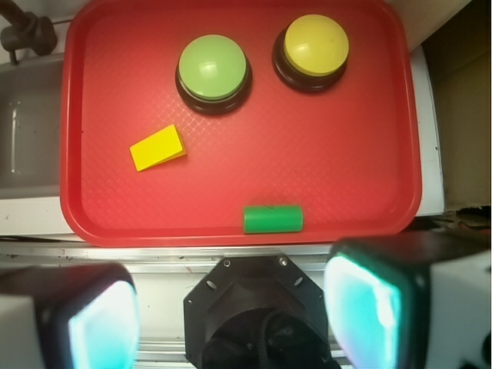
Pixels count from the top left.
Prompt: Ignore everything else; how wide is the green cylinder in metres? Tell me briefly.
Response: The green cylinder: about 0.029 m.

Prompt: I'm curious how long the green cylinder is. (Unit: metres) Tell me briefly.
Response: 0.062 m or so.

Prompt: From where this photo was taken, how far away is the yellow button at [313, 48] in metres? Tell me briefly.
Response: About 0.260 m from the camera.

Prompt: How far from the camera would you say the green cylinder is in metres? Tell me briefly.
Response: Roughly 0.267 m from the viewpoint.

